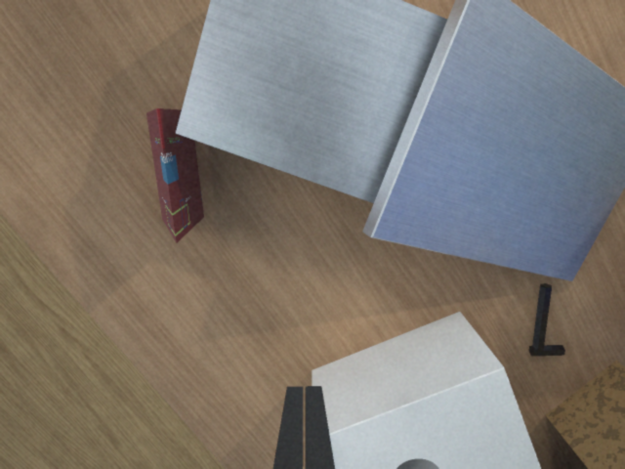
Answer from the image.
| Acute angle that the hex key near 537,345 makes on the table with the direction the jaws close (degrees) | 88° |
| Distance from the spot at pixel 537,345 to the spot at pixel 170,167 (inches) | 8 inches |
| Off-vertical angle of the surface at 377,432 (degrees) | 90° |
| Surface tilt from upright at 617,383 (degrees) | 0° |
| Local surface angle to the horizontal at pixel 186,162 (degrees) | 90° |
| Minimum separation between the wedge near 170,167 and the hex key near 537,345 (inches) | 7 inches |
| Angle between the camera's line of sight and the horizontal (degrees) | 75° |
